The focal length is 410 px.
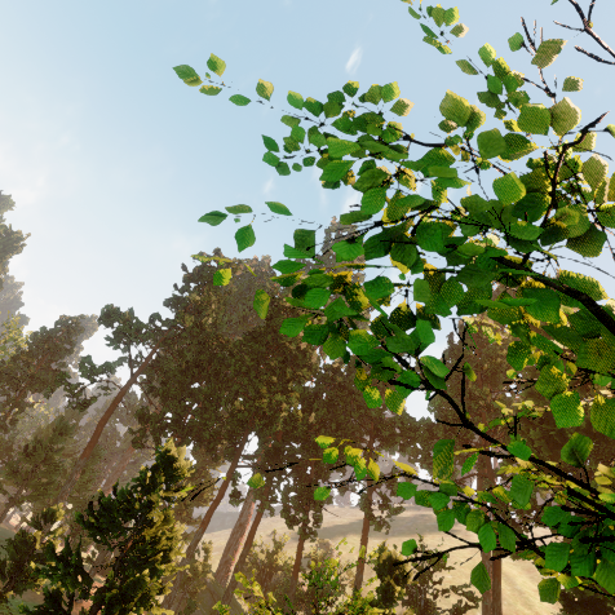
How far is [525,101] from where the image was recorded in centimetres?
379

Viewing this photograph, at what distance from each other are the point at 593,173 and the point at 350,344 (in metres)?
2.31

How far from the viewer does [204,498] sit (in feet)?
191

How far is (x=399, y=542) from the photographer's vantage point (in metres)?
73.1

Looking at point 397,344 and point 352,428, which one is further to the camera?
point 352,428

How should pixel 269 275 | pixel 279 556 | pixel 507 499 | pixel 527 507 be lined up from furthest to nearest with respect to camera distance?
1. pixel 269 275
2. pixel 279 556
3. pixel 507 499
4. pixel 527 507

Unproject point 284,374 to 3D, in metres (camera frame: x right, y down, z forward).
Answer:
(-2.08, 6.07, 39.53)

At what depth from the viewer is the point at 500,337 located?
7387 millimetres

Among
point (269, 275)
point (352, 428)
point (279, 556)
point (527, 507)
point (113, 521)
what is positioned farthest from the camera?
point (269, 275)

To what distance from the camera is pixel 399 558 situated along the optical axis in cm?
1919

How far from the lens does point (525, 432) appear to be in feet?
103

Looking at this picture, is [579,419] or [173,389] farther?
[173,389]

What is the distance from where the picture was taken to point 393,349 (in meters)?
3.48

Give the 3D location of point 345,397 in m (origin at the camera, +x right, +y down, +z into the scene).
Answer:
(3.65, 8.33, 40.07)

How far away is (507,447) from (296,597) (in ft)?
122

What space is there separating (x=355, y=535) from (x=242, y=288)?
1898 inches

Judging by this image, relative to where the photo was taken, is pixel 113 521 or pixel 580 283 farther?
pixel 113 521

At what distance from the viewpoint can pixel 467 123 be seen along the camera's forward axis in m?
2.53

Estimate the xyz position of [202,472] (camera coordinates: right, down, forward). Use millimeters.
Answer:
(-14524, 22504, 59773)

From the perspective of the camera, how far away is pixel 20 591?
23.6 metres

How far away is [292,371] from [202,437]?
392 inches

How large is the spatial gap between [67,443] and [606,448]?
6549 cm

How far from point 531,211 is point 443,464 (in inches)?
87.4
